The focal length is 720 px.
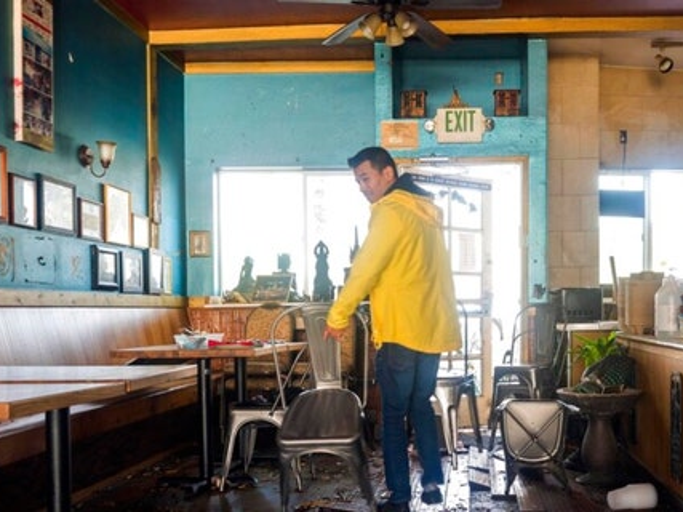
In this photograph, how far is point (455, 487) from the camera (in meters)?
4.16

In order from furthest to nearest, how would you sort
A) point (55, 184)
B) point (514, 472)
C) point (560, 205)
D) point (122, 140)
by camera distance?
1. point (560, 205)
2. point (122, 140)
3. point (55, 184)
4. point (514, 472)

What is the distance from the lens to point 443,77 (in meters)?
7.08

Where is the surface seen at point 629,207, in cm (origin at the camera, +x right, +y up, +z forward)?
(308, 52, 752)

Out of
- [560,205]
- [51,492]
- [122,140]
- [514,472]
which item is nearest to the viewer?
[51,492]

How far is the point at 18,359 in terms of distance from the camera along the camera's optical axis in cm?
396

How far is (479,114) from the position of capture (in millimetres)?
6781

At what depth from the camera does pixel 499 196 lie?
727 centimetres

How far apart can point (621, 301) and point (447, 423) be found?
1.40 metres

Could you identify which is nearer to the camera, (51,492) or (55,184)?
(51,492)

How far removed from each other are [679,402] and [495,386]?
1949 mm

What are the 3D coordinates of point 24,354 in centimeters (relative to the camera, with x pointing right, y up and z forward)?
(-175, -54, 404)

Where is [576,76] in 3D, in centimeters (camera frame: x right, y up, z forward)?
(234, 179, 701)

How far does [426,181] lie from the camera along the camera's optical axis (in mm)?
6741

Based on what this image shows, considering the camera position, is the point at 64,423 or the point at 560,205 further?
the point at 560,205

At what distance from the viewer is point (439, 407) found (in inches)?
192

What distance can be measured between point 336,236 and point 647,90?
3.68 meters

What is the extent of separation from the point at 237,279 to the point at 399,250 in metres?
4.50

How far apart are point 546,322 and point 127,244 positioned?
3534 mm

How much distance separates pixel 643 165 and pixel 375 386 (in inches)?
156

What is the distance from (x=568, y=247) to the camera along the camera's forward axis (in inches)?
276

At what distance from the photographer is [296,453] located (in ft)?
10.2
